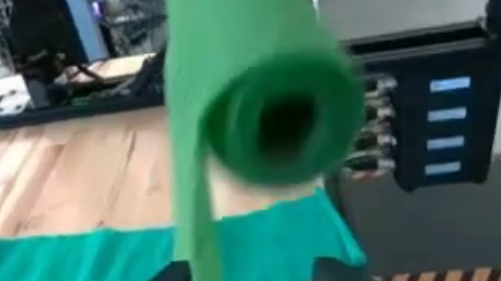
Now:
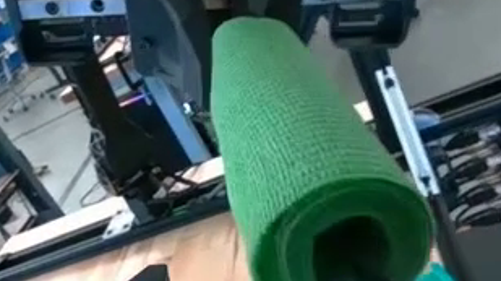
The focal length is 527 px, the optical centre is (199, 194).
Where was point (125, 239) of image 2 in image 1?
[16, 121]
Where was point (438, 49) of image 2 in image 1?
[350, 9]
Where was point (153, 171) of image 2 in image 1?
[58, 55]
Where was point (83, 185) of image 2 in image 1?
out of view
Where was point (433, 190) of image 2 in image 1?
hidden
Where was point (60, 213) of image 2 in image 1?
out of view
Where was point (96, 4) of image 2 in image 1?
out of view
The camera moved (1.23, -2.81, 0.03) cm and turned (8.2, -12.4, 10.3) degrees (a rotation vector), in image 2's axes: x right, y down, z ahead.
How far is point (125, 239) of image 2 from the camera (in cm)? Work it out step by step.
In image 1: (16, 121)
Lens distortion: small
With the camera's turn undone = (16, 121) rotated by (-8.2, 12.4, -10.3) degrees = (134, 221)
Disparity in y = 221 - 239 = -18 px
Pixels from centre = 221 - 194 = 27 px
Depth = (focal length * move down - pixels from centre * move ahead) / disparity = (527 * (-2.81) - 27 * 0.03) / (-18) = (-1480.87 - 0.81) / (-18) = -1481.68 / (-18) = 82.3 cm
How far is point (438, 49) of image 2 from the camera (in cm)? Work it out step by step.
In image 1: (350, 9)
Lens distortion: small
With the camera's turn undone = (350, 9) rotated by (-8.2, 12.4, -10.3) degrees = (441, 44)
Disparity in y = 44 - 49 = -5 px, too small to triangulate
Estimated depth ≈ 272.4 cm
